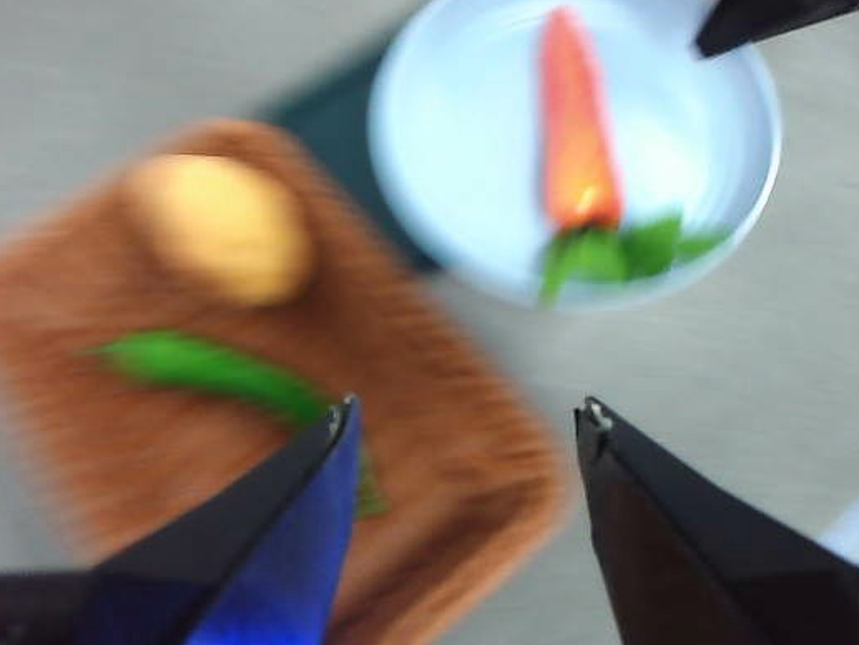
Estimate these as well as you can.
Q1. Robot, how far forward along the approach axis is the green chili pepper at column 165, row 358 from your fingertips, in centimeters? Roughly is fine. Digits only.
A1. 24

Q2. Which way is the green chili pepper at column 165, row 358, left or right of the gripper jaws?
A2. left

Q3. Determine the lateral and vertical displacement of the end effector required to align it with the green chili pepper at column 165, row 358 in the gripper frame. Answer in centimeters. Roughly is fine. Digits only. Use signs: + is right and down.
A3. (-16, 11)

